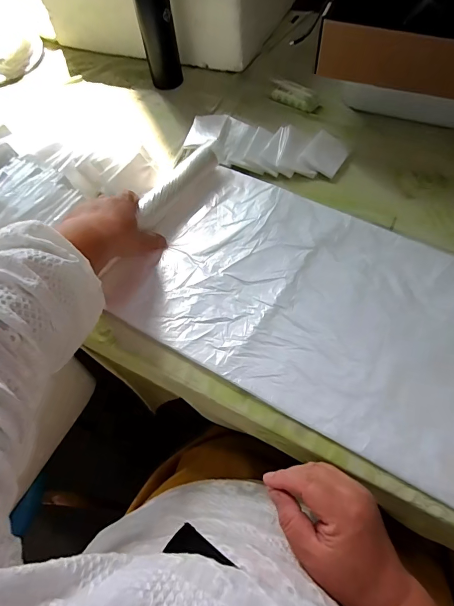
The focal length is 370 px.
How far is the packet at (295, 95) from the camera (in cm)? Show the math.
Edge pixels: (273, 87), (320, 105)
True size ≈ 9.6 cm
Apparent size = √((320 − 273)² + (105 − 87)²) = 50 px
Depth = focal length × true size ÷ apparent size = 370 × 9.6 ÷ 50 = 71.0 cm
